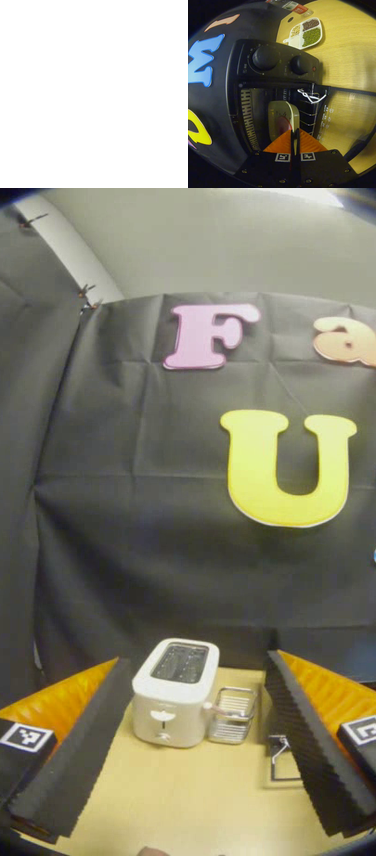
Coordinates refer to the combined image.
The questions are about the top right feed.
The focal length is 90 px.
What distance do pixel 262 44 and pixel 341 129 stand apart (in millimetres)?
240

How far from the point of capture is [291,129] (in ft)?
0.456

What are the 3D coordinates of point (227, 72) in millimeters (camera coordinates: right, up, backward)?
(-64, 27, -79)

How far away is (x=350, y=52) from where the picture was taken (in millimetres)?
107

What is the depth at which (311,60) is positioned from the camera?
0.148m

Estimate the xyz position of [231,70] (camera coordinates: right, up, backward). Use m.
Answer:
(-0.060, 0.031, -0.080)

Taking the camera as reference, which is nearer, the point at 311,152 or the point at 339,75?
the point at 311,152

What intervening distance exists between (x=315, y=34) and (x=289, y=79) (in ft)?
0.593

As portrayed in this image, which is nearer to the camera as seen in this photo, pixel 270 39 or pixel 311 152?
pixel 311 152

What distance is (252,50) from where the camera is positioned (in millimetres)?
88

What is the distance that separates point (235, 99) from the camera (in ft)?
0.294

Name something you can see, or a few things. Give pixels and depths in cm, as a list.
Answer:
- black electric oven [272, 78]: 11.3 cm

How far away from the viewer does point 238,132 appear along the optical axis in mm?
96

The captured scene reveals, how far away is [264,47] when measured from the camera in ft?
0.294

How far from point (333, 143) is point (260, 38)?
0.591 m

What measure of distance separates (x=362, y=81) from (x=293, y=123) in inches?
6.24

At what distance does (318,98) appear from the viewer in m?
0.138

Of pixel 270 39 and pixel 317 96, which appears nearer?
pixel 317 96
